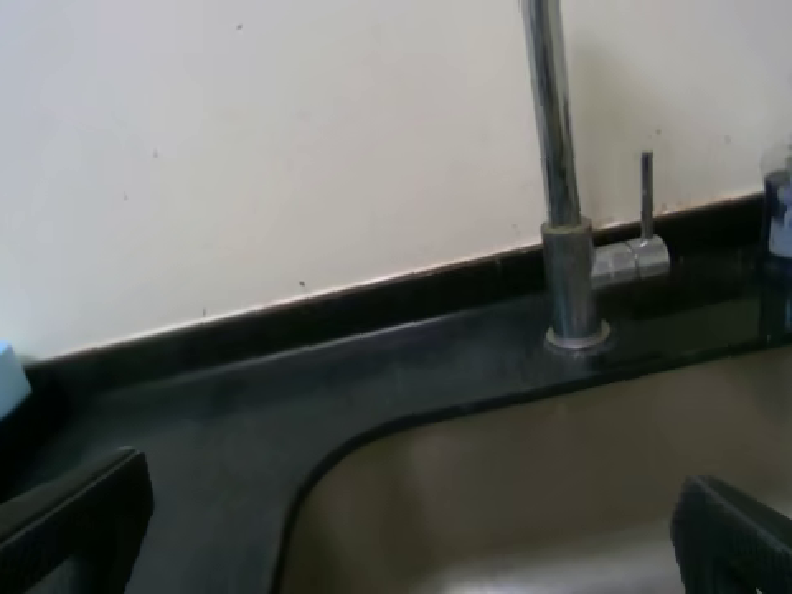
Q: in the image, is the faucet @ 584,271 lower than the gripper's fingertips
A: no
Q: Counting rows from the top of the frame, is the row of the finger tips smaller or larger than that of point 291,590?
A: smaller
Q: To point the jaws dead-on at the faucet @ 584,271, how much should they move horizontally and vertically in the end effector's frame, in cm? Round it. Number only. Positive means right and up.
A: [12, -9]
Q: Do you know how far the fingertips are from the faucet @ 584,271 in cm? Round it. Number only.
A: 33
